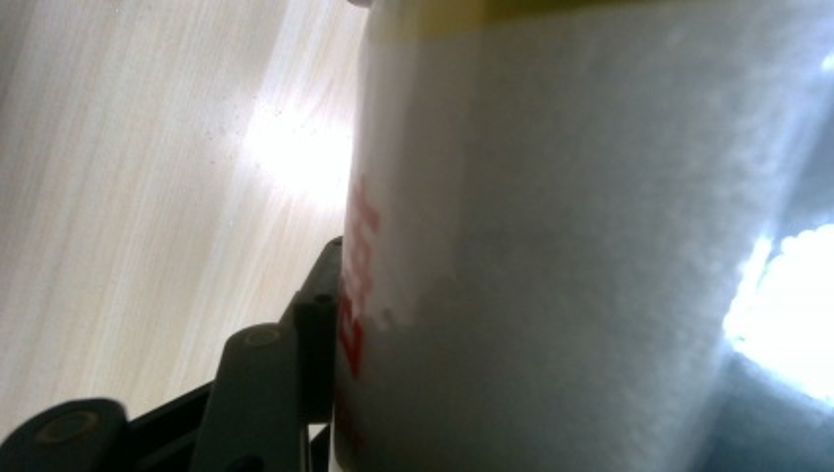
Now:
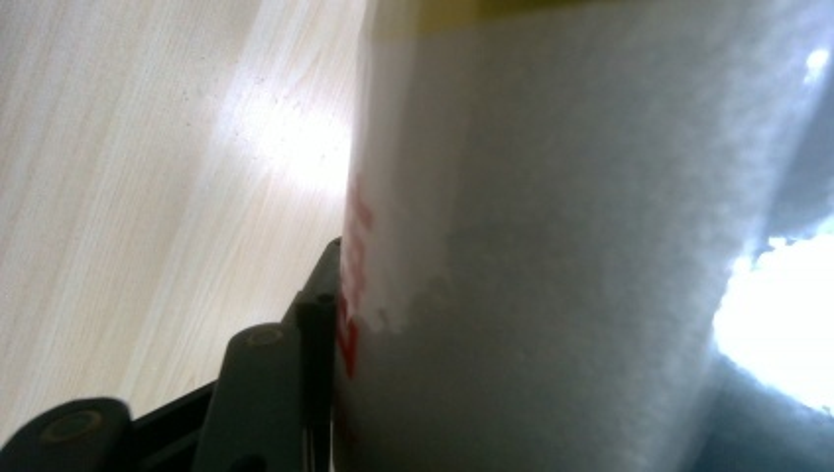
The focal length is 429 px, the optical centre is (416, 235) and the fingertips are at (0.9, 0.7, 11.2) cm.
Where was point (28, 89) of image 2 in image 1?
[67, 146]
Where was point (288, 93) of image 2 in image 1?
[304, 122]
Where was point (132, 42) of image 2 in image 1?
[159, 90]
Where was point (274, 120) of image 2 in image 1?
[292, 150]
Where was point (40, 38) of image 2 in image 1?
[76, 97]
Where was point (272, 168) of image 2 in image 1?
[292, 196]
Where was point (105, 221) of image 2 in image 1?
[138, 263]
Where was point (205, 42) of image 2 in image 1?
[226, 82]
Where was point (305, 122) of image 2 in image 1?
[322, 148]
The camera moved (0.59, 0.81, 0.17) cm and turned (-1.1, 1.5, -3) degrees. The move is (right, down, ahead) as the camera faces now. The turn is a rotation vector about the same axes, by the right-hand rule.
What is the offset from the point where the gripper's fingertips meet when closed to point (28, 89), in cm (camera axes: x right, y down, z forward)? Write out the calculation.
In image 1: (67, 146)
Lens distortion: small
Without the rotation = (67, 146) rotated by (1.1, -1.5, 3) degrees = (52, 116)
Shift in y = 116 - 89 = 27 px
Pixels from centre = 116 - 235 = -119 px
Depth = (focal length × move down - pixels from centre × move ahead) / shift = (429 × 0.81 - (-119) × 0.17) / 27 = (347.49 - (-20.23)) / 27 = 367.72 / 27 = 13.6 cm
Right of the camera = (x - centre x) × depth / focal length = (28 - 416) × 13.6 / 429 = -12.3 cm
Down from the camera = (y - centre y) × depth / focal length = (89 - 235) × 13.6 / 429 = -4.6 cm
From the fingertips = (right, down, depth) - fingertips = (-12.3, -4.6, 13.6) - (0.9, 0.7, 11.2) = (-13.2, -5.3, 2.4) cm
Between the fingers? no
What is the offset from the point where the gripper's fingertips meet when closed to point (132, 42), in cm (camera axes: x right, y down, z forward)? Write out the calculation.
In image 1: (159, 90)
Lens distortion: small
Without the rotation = (159, 90) rotated by (1.1, -1.5, 3) degrees = (150, 64)
Shift in y = 64 - 42 = 22 px
Pixels from centre = 64 - 235 = -171 px
Depth = (focal length × move down - pixels from centre × move ahead) / shift = (429 × 0.81 - (-171) × 0.17) / 22 = (347.49 - (-29.07)) / 22 = 376.56 / 22 = 17.1 cm
Right of the camera = (x - centre x) × depth / focal length = (132 - 416) × 17.1 / 429 = -11.3 cm
Down from the camera = (y - centre y) × depth / focal length = (42 - 235) × 17.1 / 429 = -7.7 cm
From the fingertips = (right, down, depth) - fingertips = (-11.3, -7.7, 17.1) - (0.9, 0.7, 11.2) = (-12.2, -8.4, 5.9) cm
Between the fingers? no
